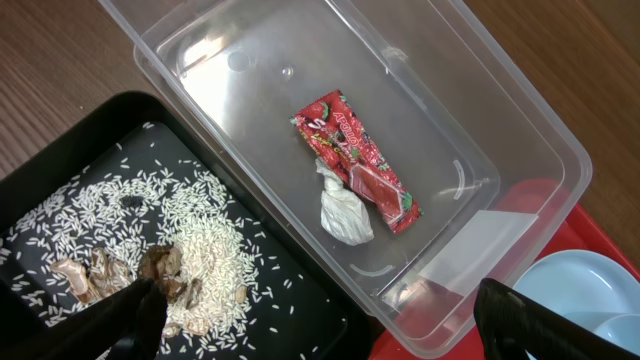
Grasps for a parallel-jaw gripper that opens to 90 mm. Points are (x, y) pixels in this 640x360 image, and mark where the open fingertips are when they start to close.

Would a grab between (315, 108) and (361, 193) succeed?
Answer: No

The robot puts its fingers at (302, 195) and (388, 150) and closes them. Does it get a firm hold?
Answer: Yes

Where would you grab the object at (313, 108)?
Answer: [[303, 202], [385, 148]]

